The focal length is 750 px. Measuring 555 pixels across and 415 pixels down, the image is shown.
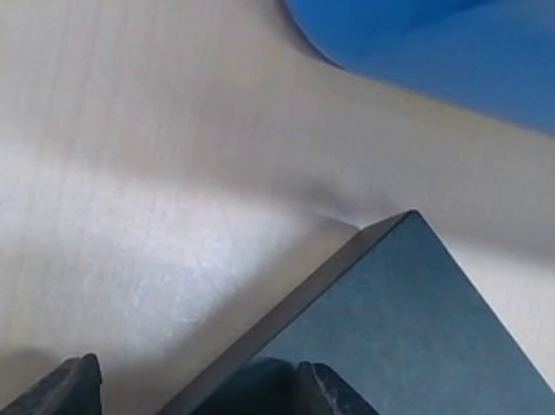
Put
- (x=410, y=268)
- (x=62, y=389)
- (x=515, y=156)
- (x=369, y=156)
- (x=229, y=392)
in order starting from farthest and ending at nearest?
1. (x=515, y=156)
2. (x=369, y=156)
3. (x=410, y=268)
4. (x=229, y=392)
5. (x=62, y=389)

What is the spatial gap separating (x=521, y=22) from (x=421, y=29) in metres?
0.021

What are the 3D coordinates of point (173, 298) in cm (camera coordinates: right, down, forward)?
(-2.3, 2.0, 16.5)

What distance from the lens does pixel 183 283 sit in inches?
6.55

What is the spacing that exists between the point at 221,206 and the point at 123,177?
2.3 cm

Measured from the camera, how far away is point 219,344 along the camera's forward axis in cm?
16.9

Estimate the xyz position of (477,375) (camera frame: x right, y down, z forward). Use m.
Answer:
(0.046, 0.039, 0.174)

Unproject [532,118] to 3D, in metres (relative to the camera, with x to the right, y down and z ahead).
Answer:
(0.062, -0.021, 0.190)

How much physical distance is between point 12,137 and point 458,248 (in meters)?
0.115

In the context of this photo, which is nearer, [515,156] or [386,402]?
[386,402]

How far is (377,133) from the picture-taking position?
0.192 m

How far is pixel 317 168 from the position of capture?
18.4 centimetres

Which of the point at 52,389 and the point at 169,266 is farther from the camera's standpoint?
the point at 169,266

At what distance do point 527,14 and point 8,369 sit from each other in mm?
115

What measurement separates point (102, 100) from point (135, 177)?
0.058 feet

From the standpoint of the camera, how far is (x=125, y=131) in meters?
0.164

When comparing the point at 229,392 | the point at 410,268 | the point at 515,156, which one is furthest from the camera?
the point at 515,156

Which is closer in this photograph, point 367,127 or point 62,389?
point 62,389

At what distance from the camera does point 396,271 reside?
0.549ft

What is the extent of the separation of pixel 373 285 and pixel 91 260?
0.061 m

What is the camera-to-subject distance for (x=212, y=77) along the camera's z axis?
6.85 inches

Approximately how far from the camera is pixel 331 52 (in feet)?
0.576

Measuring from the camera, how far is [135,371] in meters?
0.159
